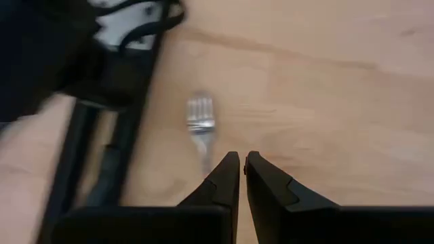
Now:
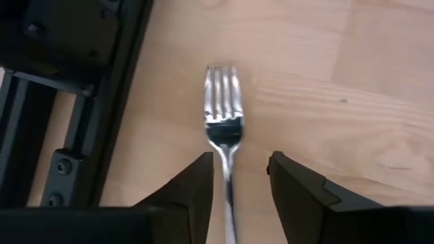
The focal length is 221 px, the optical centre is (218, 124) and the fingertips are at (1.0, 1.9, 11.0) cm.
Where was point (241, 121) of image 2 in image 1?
[213, 125]
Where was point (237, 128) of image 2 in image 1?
[211, 129]
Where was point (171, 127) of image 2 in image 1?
[169, 129]
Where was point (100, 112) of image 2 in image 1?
[130, 123]
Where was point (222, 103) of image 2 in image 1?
[202, 116]
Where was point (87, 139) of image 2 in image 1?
[123, 138]
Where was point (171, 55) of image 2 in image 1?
[169, 87]
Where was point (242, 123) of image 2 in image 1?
[214, 126]
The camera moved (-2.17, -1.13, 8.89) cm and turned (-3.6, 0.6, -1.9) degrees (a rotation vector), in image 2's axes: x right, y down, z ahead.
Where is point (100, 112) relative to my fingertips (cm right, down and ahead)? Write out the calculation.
In image 1: (130, 123)
Lens distortion: small
With the camera's turn undone = (130, 123) rotated by (3.6, -0.6, 1.9) degrees = (127, 106)
Shift in x = 127 - 100 = 27 px
Pixels from centre = 127 - 218 = -91 px
Depth = (focal length * move right - pixels from centre * move ahead) / shift = (221 * (-2.17) - (-91) * 8.89) / 27 = (-479.57 - (-808.99)) / 27 = 329.42 / 27 = 12.2 cm
Right of the camera = (x - centre x) * depth / focal length = (100 - 218) * 12.2 / 221 = -6.5 cm
Down from the camera = (y - centre y) * depth / focal length = (112 - 124) * 12.2 / 221 = -0.7 cm
From the fingertips = (right, down, depth) - fingertips = (-6.5, -0.7, 12.2) - (1.0, 1.9, 11.0) = (-7.5, -2.6, 1.2) cm
Between the fingers? no
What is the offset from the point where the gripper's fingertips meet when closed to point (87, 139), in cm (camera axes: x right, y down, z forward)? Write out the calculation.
In image 1: (123, 138)
Lens distortion: small
With the camera's turn undone = (123, 138) rotated by (3.6, -0.6, 1.9) degrees = (120, 121)
Shift in x = 120 - 87 = 33 px
Pixels from centre = 120 - 218 = -98 px
Depth = (focal length * move right - pixels from centre * move ahead) / shift = (221 * (-2.17) - (-98) * 8.89) / 33 = (-479.57 - (-871.22)) / 33 = 391.65 / 33 = 11.9 cm
Right of the camera = (x - centre x) * depth / focal length = (87 - 218) * 11.9 / 221 = -7.1 cm
Down from the camera = (y - centre y) * depth / focal length = (139 - 124) * 11.9 / 221 = 0.8 cm
From the fingertips = (right, down, depth) - fingertips = (-7.1, 0.8, 11.9) - (1.0, 1.9, 11.0) = (-8.1, -1.1, 0.9) cm
Between the fingers? no
